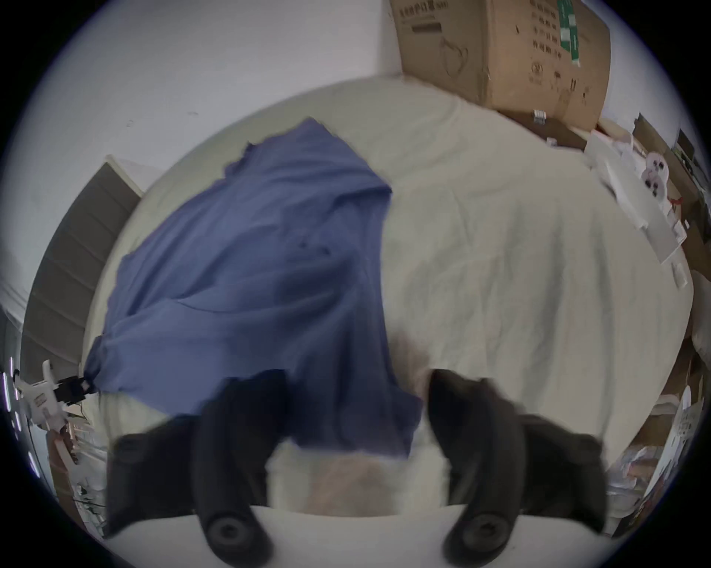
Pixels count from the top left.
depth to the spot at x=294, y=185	0.22 m
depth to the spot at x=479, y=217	0.16 m
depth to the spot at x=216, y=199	0.28 m
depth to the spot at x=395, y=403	0.09 m
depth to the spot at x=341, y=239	0.17 m
